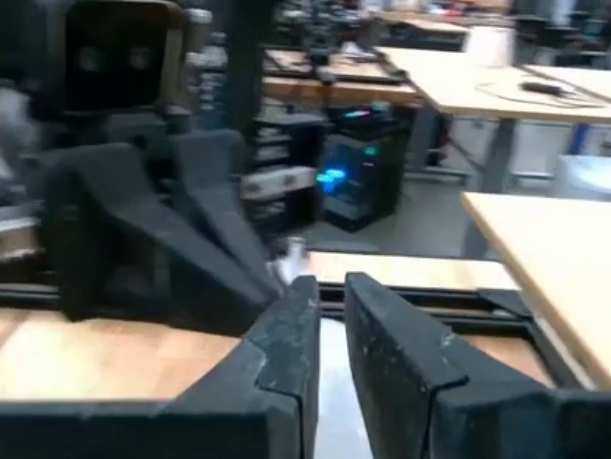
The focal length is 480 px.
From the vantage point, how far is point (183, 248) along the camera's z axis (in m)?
0.135

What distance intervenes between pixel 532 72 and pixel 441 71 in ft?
1.520

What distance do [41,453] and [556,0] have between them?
15.440ft

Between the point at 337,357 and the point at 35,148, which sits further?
the point at 337,357

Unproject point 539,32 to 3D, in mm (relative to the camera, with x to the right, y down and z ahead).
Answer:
(1741, -1462, 3565)

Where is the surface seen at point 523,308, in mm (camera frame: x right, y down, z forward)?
(275, 99, 612)

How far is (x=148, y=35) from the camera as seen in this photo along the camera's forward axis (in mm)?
169

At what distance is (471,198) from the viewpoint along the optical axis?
99.1 cm

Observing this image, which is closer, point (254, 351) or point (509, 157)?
point (254, 351)

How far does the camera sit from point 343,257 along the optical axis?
0.732m

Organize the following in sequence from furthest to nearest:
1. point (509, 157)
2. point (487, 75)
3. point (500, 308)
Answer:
point (487, 75) → point (509, 157) → point (500, 308)

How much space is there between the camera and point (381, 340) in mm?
82

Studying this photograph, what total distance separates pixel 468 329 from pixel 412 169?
8.166 feet

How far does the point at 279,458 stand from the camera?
0.040 metres

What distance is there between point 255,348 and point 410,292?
0.583 metres

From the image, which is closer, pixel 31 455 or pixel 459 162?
pixel 31 455

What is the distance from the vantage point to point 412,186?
292.9cm

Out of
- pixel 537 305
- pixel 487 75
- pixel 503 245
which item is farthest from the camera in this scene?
pixel 487 75

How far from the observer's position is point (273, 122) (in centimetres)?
21.7

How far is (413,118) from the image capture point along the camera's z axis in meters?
2.502

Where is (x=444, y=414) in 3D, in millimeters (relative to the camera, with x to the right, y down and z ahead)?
(17, 23, 60)

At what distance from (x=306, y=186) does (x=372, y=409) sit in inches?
6.14

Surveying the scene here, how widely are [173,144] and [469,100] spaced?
1686 millimetres
